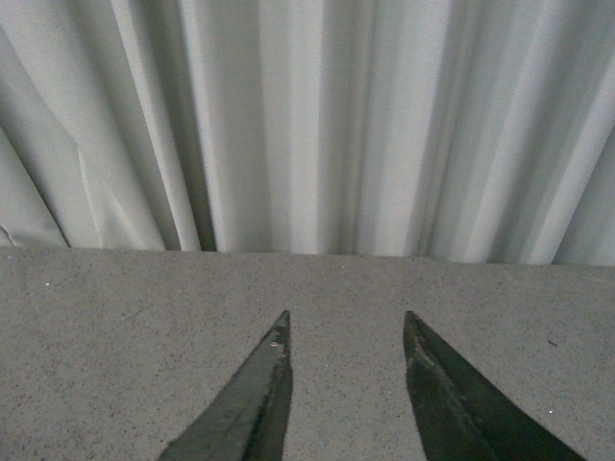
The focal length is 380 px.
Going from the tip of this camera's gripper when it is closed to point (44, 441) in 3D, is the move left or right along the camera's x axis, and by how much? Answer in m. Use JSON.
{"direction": "left", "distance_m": 0.246}

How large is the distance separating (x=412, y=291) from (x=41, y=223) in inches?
21.91

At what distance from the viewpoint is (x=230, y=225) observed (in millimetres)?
570

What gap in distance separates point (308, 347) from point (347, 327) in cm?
5.6

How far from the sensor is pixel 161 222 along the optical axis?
0.591 meters

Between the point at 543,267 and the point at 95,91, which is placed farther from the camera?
the point at 543,267

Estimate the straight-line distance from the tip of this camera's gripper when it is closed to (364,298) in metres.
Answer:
0.412

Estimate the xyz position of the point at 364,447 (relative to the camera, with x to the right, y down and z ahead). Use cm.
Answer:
(5.1, 19.0, 34.0)

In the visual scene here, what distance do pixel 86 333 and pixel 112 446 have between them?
0.157 m

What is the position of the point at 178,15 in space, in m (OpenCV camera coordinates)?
(-0.146, -0.247, 0.427)

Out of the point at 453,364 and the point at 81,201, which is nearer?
the point at 453,364

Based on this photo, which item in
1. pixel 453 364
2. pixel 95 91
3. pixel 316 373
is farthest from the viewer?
pixel 95 91

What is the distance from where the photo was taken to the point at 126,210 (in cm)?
55.2

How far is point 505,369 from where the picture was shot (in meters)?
0.407

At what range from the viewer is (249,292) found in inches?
20.09

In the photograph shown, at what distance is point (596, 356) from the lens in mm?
420

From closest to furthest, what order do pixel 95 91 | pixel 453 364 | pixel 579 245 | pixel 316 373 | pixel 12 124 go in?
pixel 453 364 < pixel 316 373 < pixel 95 91 < pixel 12 124 < pixel 579 245

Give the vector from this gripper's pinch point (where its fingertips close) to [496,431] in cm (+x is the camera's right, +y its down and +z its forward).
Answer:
(2.3, 1.0, -3.8)

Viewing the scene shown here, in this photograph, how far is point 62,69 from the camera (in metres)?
0.426

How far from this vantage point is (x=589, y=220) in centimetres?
56.4

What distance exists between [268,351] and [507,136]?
0.491m

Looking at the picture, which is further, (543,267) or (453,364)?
(543,267)

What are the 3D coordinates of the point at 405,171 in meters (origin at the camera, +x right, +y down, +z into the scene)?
(0.130, -0.086, 0.513)

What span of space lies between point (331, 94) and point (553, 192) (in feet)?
1.082

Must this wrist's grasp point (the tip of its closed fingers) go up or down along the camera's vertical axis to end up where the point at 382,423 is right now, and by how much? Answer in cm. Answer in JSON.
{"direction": "down", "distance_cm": 15.5}

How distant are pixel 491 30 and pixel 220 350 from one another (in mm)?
484

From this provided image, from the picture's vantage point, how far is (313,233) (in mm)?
573
